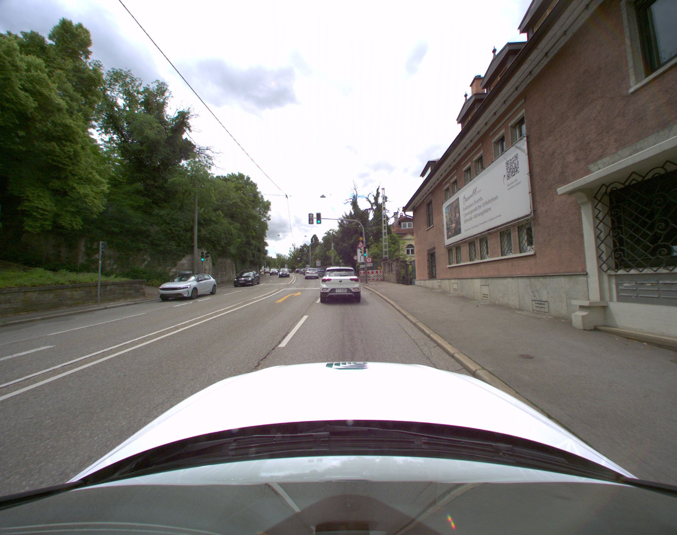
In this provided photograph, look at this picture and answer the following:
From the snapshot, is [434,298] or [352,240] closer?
[434,298]

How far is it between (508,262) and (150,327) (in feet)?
35.0

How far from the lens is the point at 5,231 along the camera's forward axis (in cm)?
997

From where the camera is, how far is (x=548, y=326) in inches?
209

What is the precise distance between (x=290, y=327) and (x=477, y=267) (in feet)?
23.7

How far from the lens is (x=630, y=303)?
440 cm

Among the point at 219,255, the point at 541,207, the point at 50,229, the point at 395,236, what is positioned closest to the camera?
the point at 541,207

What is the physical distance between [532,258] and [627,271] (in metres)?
2.22

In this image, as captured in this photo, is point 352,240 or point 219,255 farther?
point 352,240

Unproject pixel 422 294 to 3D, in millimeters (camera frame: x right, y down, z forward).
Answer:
(3870, 1356, 12311)

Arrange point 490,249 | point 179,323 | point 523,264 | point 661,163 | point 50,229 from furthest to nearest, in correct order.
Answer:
point 50,229 → point 490,249 → point 179,323 → point 523,264 → point 661,163

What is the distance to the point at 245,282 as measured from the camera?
78.9ft

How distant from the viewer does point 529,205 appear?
664cm

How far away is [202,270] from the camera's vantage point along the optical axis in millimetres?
23682

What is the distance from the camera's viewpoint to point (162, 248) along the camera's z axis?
68.7 ft

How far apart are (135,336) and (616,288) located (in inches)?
406

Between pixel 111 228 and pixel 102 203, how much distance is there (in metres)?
4.74

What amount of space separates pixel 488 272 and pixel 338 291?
5497 millimetres

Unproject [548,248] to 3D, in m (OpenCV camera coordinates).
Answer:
(4.99, -0.41, 6.14)

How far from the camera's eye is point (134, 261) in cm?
2009

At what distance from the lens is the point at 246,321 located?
7.76m

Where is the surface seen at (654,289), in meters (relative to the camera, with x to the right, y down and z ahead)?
(4.97, 0.37, 4.05)

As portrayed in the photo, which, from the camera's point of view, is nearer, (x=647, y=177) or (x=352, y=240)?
(x=647, y=177)
